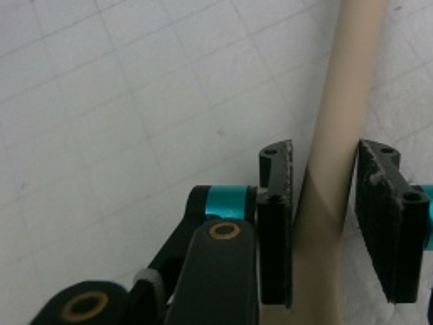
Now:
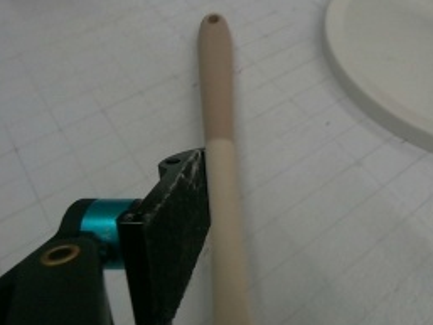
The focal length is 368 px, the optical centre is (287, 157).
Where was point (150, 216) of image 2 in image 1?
on the gripper
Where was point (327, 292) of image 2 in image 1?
out of view
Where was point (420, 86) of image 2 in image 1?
out of view
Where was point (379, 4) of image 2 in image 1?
out of view
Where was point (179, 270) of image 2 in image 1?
on the gripper
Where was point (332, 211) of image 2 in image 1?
out of view
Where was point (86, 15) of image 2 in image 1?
[184, 186]
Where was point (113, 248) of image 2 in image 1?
on the gripper
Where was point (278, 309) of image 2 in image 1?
out of view
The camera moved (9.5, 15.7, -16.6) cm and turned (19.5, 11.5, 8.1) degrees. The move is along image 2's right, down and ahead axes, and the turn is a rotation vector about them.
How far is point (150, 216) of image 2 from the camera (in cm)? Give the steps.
Same point in image 1: it moves with the camera, so can't triangulate
Depth ≈ 7.0 cm
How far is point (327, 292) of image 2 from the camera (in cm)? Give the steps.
Same point in image 1: out of view, so can't triangulate
Depth ≈ 15.9 cm
